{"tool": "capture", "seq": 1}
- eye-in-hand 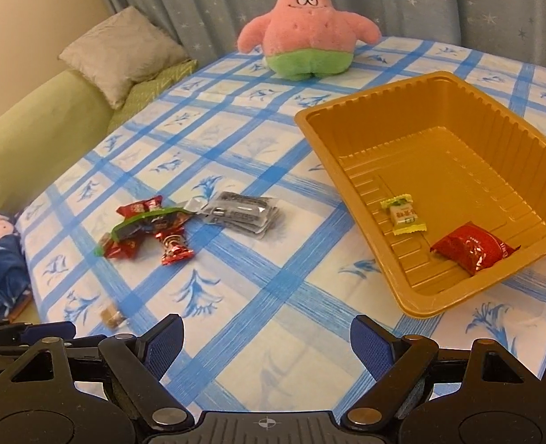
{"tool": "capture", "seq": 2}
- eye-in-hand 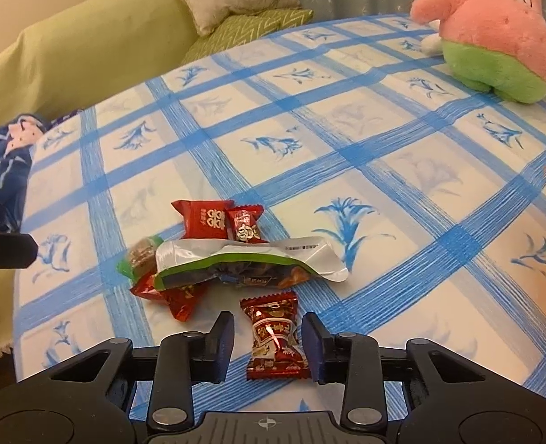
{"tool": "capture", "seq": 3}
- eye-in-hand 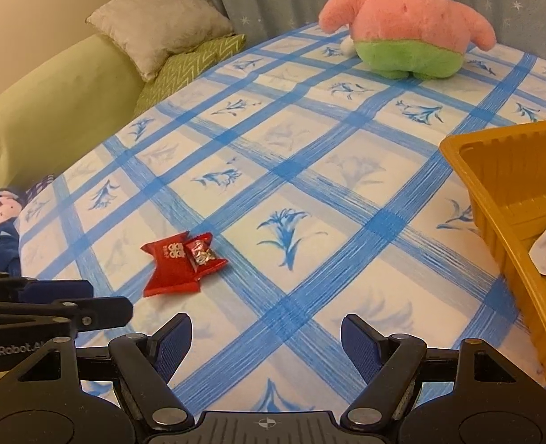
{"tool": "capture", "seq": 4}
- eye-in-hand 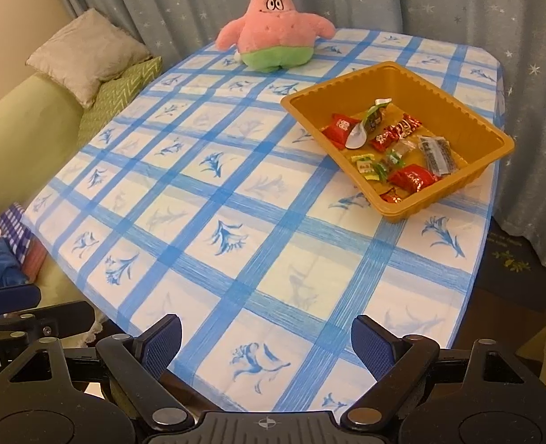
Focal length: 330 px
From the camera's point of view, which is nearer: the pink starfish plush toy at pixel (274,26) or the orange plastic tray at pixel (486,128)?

Going with the orange plastic tray.

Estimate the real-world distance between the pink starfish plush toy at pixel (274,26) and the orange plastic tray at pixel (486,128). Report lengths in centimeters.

It comes to 44.1 cm.

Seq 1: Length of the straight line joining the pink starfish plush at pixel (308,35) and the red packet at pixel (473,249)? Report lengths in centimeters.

My estimate is 42.3 cm.

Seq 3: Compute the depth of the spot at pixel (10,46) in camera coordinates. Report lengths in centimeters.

The depth is 93.2 cm.

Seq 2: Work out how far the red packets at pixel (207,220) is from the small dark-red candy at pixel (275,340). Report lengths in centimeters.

roughly 9.3 cm

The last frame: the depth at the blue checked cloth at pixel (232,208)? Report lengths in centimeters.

Estimated at 44.6 cm.

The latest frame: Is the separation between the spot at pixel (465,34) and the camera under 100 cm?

Yes

